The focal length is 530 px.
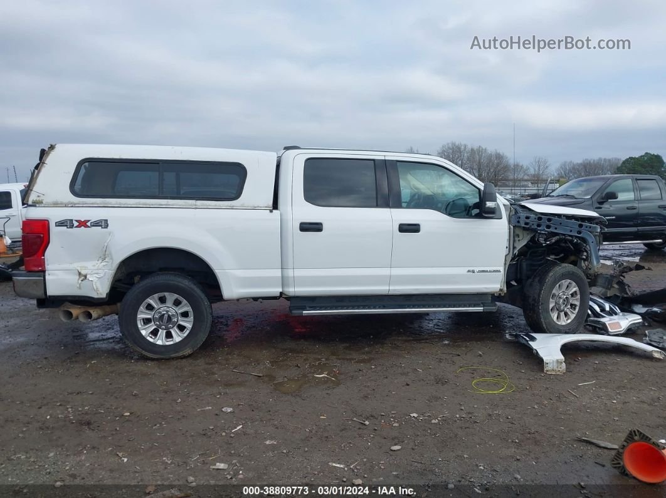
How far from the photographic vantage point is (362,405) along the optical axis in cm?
413

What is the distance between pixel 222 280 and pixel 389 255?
166 cm

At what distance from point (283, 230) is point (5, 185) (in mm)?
12222

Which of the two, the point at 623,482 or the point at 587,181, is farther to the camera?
the point at 587,181

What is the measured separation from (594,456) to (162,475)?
271cm

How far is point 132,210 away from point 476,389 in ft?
11.3

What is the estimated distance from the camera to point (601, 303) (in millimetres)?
6348

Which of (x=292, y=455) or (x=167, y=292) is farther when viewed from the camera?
(x=167, y=292)

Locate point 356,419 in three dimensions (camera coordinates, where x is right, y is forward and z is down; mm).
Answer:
(173, 3896, 1255)

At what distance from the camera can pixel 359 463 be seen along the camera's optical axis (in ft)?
10.8

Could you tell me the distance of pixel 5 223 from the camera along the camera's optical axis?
13.4 meters

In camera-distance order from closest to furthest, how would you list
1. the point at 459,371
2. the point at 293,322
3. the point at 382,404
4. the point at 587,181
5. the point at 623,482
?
the point at 623,482, the point at 382,404, the point at 459,371, the point at 293,322, the point at 587,181

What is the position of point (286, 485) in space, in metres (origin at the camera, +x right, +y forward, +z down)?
(-0.27, 3.05, 1.36)

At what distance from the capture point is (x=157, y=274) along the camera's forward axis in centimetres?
510

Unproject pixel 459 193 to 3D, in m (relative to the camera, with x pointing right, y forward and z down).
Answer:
(1.33, 5.56, -0.58)

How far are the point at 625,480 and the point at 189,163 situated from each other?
4.26 m

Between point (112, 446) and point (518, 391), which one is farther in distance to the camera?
point (518, 391)

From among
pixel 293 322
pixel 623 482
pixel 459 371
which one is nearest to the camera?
pixel 623 482

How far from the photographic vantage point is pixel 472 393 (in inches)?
172

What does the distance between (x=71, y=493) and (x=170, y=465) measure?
1.81 ft

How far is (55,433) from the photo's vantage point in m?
3.66

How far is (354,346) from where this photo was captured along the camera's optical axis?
5.59 metres

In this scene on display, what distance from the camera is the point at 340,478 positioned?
312 cm
